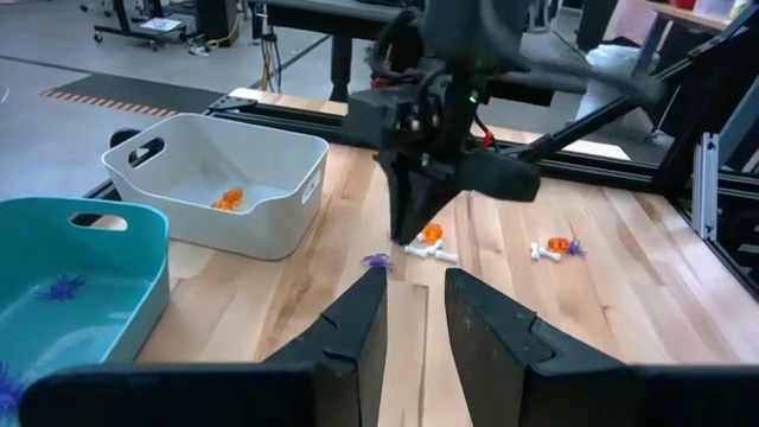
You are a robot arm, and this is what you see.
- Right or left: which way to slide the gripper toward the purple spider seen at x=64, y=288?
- Left, I think.
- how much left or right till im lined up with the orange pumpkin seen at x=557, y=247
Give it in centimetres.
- Something like 19.3 centimetres right.
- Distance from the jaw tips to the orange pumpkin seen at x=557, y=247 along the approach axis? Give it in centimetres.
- Estimated 31.2 centimetres.
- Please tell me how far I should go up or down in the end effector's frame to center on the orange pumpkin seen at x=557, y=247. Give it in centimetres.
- Shift 13.0 centimetres down.
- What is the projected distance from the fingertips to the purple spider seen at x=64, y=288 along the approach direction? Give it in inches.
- 7.4 inches in the pointing direction.
